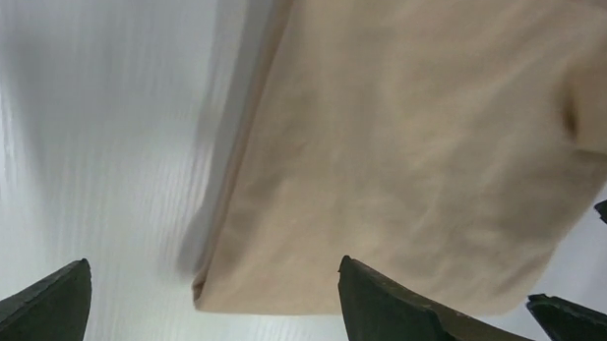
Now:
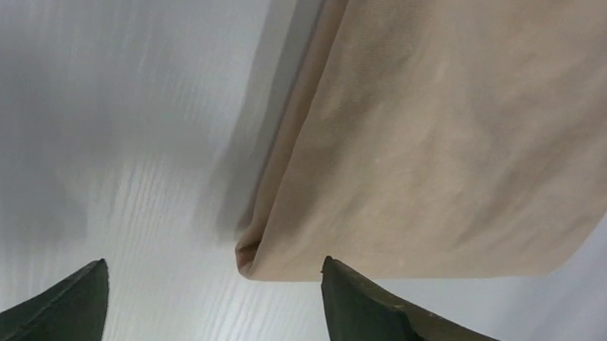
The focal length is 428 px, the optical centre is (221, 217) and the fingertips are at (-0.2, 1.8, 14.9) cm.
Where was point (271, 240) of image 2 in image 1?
[211, 281]
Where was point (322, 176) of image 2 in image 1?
[247, 232]
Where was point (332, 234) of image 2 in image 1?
[262, 278]
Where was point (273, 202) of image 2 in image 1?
[214, 251]
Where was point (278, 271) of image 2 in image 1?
[221, 305]
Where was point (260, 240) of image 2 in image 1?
[205, 280]
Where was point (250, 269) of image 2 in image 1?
[199, 303]
